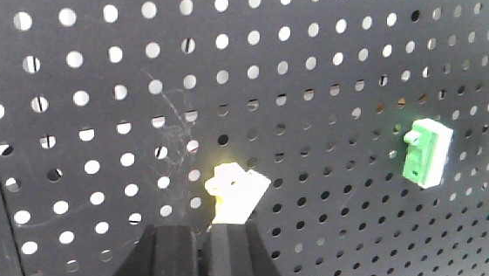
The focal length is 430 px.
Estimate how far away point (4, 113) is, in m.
0.17
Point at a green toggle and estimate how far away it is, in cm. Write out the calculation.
Pixel: (426, 153)
Edges: (416, 183), (432, 120)
Size in the image = √((432 - 416)² + (183 - 120)²) = 65 px
Physical size ≈ 3.8 cm
Depth = focal length × physical size / size in the image = 430 × 3.8 / 65 = 25.1 cm
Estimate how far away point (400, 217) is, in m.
0.28
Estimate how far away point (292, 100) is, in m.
0.22
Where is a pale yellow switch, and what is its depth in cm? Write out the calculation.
Pixel: (236, 194)
Edges: (207, 180), (254, 209)
Size in the image = √((254 - 207)² + (209 - 180)²) = 55 px
Physical size ≈ 2.7 cm
Depth = focal length × physical size / size in the image = 430 × 2.7 / 55 = 21.1 cm
